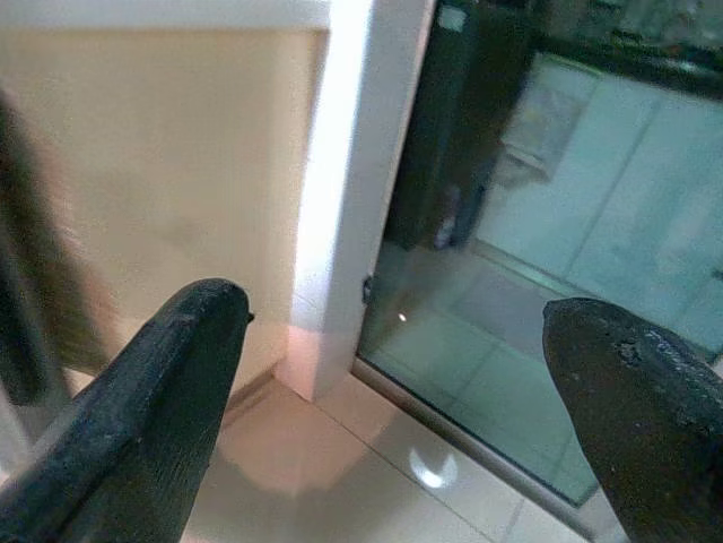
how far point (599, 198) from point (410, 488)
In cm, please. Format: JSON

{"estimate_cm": 71.9}

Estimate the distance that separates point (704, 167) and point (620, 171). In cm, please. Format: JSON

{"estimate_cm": 13.6}

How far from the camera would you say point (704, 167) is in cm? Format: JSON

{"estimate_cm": 84.6}

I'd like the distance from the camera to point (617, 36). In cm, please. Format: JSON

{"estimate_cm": 86.0}

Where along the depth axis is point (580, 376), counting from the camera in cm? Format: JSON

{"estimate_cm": 8.6}

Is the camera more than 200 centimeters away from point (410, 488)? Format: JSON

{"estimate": false}

